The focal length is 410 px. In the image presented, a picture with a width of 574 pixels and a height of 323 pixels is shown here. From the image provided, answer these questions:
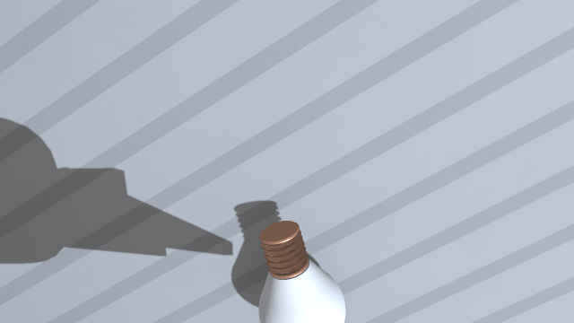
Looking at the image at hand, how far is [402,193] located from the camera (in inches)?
5.64

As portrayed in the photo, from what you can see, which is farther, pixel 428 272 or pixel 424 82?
pixel 428 272

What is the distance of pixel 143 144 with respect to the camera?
0.138m

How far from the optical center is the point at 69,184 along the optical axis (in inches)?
5.64

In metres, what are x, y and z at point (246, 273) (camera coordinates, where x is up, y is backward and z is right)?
(-0.043, -0.155, -0.016)

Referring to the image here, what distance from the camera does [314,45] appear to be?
0.127 meters

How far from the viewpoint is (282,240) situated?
126mm

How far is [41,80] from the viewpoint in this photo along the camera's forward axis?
13.1 centimetres

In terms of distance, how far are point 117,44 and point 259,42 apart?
1.76 inches

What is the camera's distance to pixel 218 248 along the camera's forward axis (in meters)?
0.151

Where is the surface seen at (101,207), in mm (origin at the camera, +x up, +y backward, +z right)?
(-17, -146, -67)

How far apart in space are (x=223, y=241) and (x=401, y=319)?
0.254 ft

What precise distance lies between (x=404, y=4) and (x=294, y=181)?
6.6cm

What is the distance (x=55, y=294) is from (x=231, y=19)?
4.95 inches

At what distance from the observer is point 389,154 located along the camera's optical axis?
0.139 meters

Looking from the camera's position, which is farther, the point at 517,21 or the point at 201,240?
the point at 201,240

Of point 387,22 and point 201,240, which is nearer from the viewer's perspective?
point 387,22
